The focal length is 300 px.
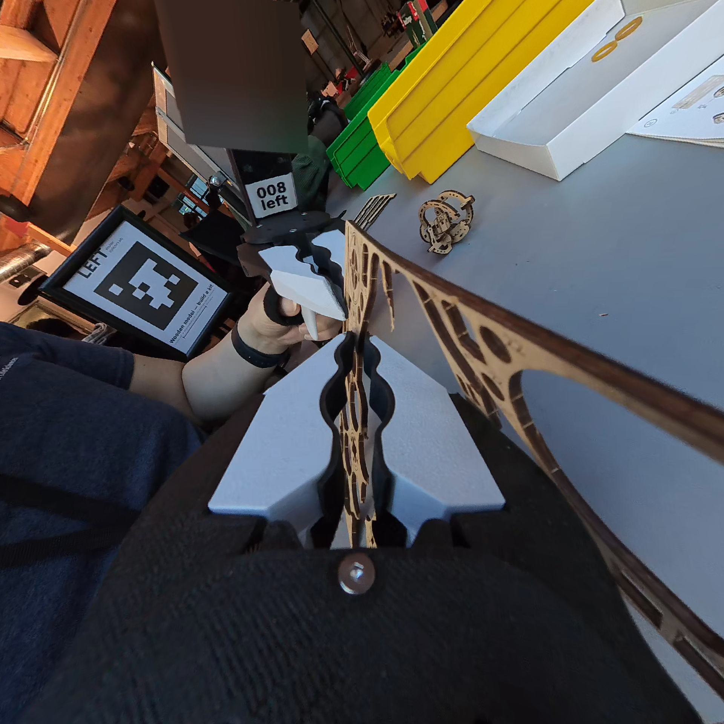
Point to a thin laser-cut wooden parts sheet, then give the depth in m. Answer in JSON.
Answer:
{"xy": [509, 352], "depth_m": 0.060}

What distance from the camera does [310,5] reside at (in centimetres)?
466.2

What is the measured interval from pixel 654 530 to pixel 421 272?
0.127m

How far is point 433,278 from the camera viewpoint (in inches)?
3.22

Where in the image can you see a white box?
(568, 113)

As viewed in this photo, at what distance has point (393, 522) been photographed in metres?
0.169

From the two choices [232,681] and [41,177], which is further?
[41,177]

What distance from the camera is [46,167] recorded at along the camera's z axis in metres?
4.223

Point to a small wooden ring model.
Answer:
[444, 221]

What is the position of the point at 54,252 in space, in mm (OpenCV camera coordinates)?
(-4913, -1756, 4853)

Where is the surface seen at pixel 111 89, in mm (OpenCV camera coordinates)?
(-3210, -3480, 3886)

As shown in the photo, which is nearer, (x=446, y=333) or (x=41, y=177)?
(x=446, y=333)

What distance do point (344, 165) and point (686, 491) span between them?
746mm

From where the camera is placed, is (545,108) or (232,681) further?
(545,108)

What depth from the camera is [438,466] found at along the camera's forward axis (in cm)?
7.3

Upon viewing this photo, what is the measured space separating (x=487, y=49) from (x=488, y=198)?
18.5cm

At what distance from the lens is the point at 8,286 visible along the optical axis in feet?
14.866

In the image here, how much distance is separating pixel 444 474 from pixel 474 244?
264mm

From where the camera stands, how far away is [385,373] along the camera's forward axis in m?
0.105

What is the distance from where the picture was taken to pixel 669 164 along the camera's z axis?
187mm
